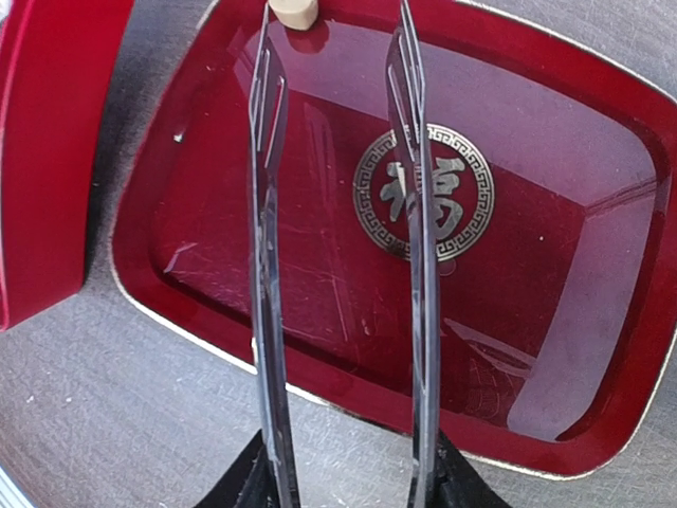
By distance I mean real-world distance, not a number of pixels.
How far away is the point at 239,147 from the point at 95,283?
4.28 inches

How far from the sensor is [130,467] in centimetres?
15.4

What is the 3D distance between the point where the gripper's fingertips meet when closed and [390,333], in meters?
0.051

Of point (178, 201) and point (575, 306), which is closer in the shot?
point (575, 306)

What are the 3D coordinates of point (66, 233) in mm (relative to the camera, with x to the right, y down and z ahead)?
(-132, -9, 135)

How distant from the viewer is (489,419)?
12.6cm

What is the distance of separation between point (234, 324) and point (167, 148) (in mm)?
86

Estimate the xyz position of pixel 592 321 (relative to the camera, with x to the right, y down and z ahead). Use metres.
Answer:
(0.103, 0.029, 0.121)

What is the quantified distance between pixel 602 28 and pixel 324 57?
0.146 metres

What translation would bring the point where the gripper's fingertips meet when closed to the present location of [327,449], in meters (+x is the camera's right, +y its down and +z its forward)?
(-0.008, 0.031, 0.046)

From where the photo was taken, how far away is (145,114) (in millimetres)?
160

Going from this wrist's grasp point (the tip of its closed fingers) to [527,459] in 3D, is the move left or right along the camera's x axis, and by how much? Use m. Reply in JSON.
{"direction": "right", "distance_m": 0.069}

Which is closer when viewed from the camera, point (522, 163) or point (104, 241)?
point (522, 163)

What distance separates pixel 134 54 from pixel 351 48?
13.1 centimetres

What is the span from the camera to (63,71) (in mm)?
97

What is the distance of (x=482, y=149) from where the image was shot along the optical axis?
0.132m

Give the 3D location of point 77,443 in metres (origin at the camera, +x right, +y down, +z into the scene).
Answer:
(-0.169, 0.123, 0.161)

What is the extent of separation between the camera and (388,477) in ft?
0.438

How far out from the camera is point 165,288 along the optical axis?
0.148 metres

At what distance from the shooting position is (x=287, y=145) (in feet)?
0.475

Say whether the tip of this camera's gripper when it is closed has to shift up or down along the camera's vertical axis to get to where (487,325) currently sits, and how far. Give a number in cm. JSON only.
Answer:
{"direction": "up", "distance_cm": 2.6}

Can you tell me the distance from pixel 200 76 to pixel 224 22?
30mm

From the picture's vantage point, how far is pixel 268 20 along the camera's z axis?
0.149m

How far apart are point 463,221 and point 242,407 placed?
0.123 meters
